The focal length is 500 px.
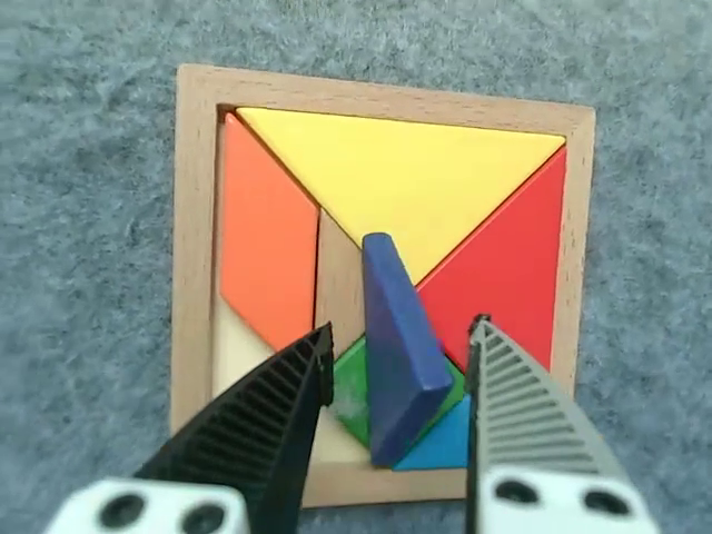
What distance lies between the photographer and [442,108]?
5.59 inches

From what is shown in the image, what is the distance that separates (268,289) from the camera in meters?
0.136

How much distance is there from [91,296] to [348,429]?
7.9 cm

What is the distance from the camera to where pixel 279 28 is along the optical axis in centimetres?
14.0

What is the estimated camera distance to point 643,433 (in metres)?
0.171

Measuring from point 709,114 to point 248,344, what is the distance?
0.550ft

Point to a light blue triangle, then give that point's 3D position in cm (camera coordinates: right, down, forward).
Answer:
(445,445), at (2.6, 5.2, 14.8)

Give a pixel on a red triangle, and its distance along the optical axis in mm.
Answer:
(507, 272), 148 mm

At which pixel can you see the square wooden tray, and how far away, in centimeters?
(196, 223), 13.1 centimeters

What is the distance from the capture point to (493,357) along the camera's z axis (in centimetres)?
11.2

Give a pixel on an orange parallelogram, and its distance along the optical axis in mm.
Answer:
[267,244], 135 mm

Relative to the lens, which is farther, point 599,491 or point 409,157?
point 409,157

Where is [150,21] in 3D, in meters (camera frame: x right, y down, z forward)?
(-0.054, -0.065, 0.133)

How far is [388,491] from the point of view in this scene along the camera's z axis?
0.147m

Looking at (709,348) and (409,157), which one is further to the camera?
(709,348)

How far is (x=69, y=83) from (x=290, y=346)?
3.51 inches

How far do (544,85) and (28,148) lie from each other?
147 millimetres

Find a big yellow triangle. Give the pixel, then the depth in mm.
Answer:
(412, 178), 141 mm

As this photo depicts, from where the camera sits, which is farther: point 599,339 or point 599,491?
point 599,339

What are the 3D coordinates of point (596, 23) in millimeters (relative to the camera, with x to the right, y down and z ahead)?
(75, -77, 158)

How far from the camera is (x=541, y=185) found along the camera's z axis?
148 mm

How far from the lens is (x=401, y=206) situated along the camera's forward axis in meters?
0.141
